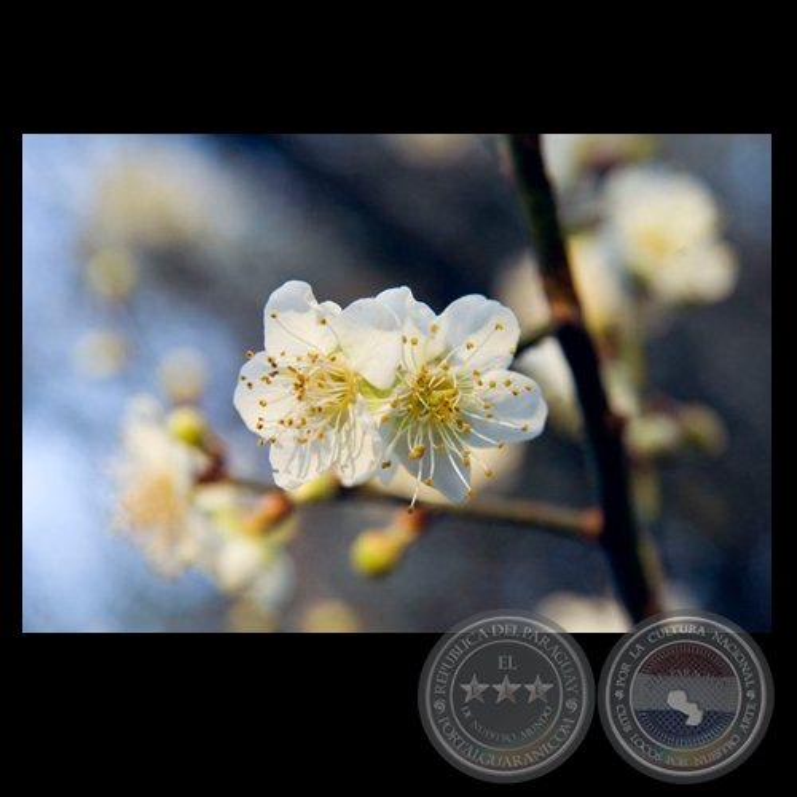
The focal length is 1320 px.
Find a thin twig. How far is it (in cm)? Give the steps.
Position in the image: (585, 381)
Endpoints: (523, 133), (643, 616)
Apparent size = sqrt((643 - 523)^2 + (616 - 133)^2) = 498 px
Actual size ≈ 6.1 cm
Distance from the camera = focal length * actual size / apparent size = 1320 * 6.1 / 498 = 16.2 cm
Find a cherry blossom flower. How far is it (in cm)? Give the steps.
Position in the image: (455, 392)
Endpoints: (443, 494), (466, 297)
Apparent size = sqrt((466 - 443)^2 + (494 - 297)^2) = 198 px
Actual size ≈ 2.4 cm
Distance from the camera = focal length * actual size / apparent size = 1320 * 2.4 / 198 = 16.0 cm
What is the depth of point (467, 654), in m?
0.204
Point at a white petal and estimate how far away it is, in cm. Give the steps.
Position in the image: (370, 340)
Endpoints: (357, 302), (386, 386)
Apparent size = sqrt((386 - 357)^2 + (386 - 302)^2) = 89 px
Actual size ≈ 1.0 cm
Distance from the camera = focal length * actual size / apparent size = 1320 * 1.0 / 89 = 14.8 cm
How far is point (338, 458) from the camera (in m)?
0.156
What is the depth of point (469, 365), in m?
0.161
